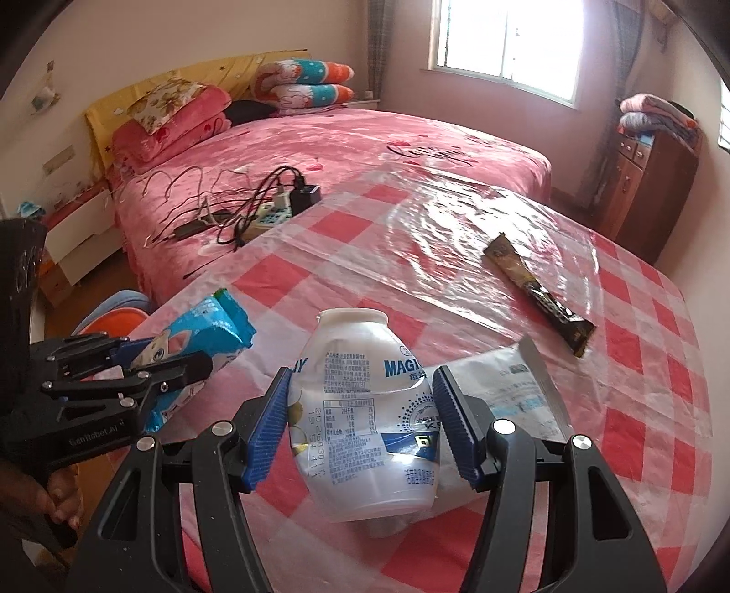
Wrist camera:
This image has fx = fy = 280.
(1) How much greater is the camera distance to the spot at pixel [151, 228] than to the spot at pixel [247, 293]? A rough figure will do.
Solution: 30 cm
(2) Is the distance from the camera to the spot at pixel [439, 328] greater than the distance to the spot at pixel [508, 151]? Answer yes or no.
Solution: no
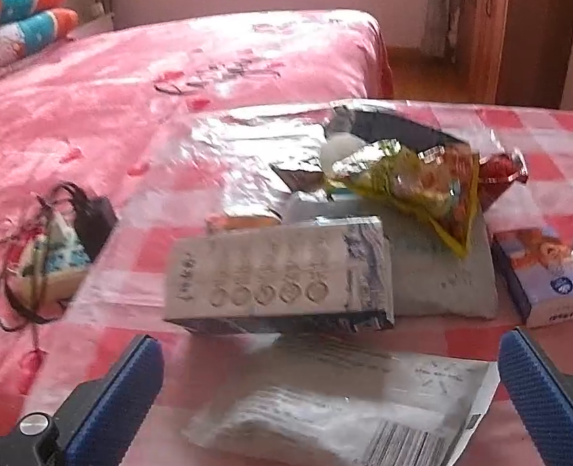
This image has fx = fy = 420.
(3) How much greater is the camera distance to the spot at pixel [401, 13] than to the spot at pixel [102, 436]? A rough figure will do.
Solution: 219 cm
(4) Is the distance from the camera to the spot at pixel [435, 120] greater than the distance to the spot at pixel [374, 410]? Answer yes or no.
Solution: yes
